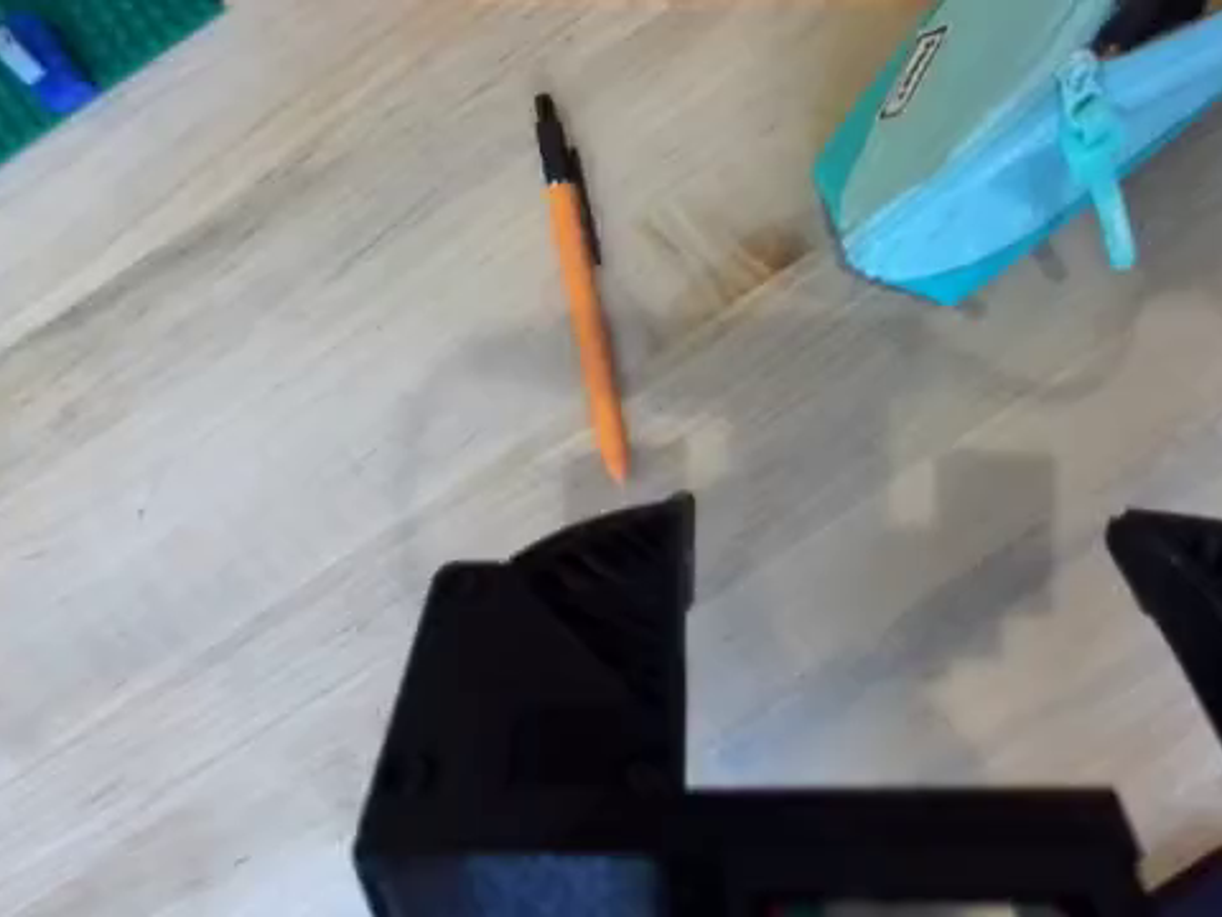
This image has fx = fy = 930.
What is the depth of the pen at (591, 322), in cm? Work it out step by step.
Real size: about 14.6 cm
Edge pixels: (548, 96), (621, 478)
Apparent size = sqrt((621 - 548)^2 + (478 - 96)^2) = 389 px
Distance = focal length * real size / apparent size = 930 * 14.6 / 389 = 34.9 cm
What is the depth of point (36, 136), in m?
0.349
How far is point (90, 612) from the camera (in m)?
0.357
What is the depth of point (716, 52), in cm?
35.4
